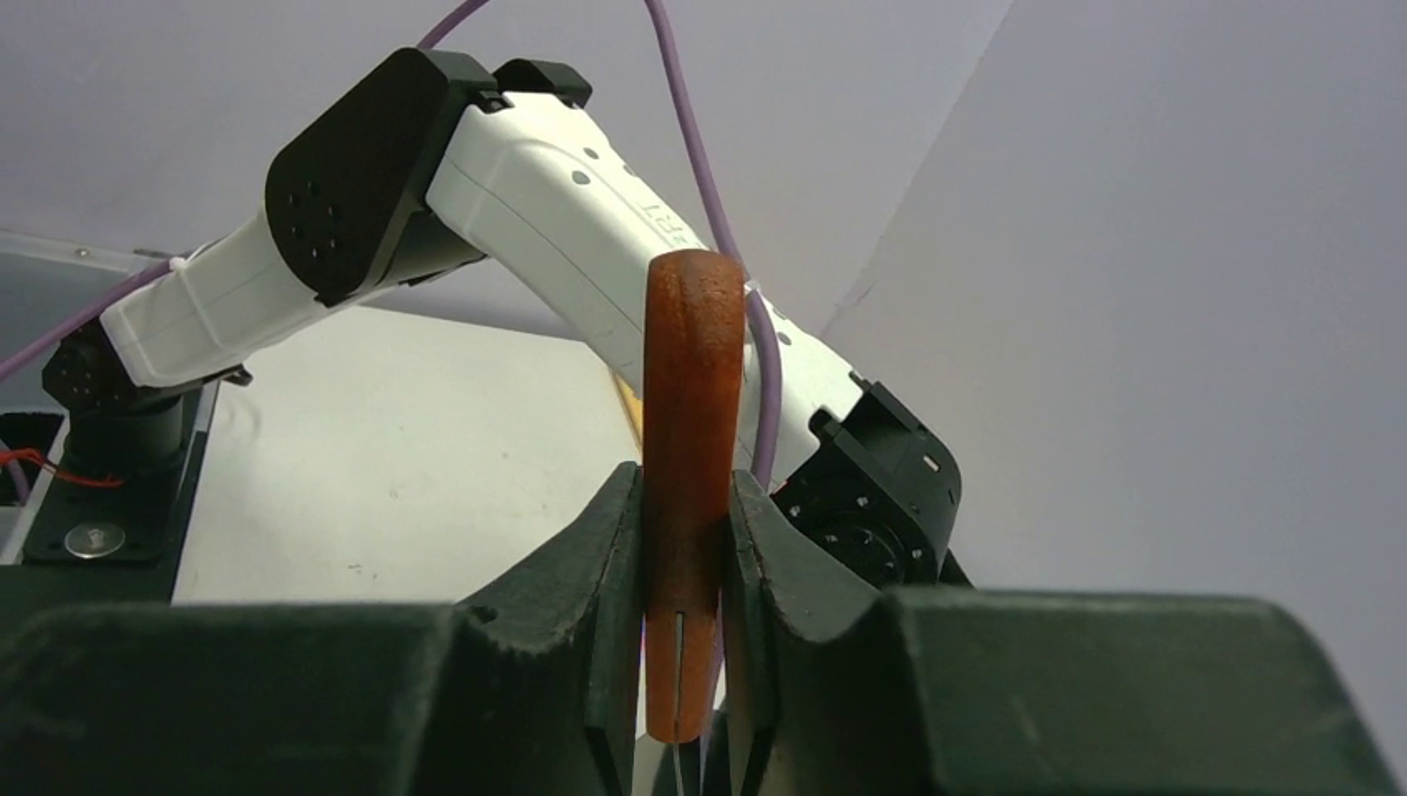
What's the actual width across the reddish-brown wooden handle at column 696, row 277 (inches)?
0.5
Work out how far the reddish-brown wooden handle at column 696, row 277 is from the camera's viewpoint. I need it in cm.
10.2
